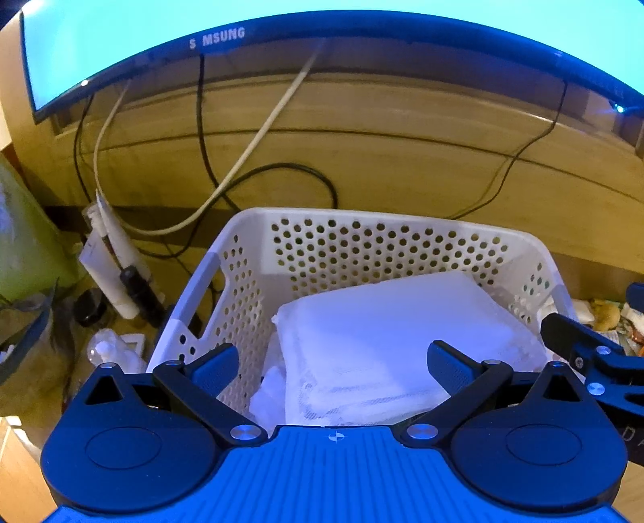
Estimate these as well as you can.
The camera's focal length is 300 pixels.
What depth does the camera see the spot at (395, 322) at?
8.2in
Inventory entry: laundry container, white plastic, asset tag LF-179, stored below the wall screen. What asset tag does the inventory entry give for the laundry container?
The asset tag is LF-179.
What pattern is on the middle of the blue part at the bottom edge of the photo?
Thin parallel ridges
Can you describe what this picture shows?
A black and blue gripper is in front of a white plastic container with folded white cloth-like material in it, below a lit screen with cables hanging down against a wooden surface.
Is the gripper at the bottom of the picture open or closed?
It is open.
